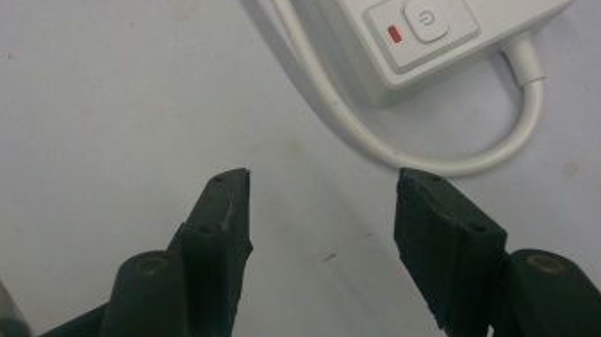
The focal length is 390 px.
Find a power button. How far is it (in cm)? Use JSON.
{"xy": [427, 18], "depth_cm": 14.7}
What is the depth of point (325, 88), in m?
0.160
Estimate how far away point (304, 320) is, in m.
0.162
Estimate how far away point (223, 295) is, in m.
0.075
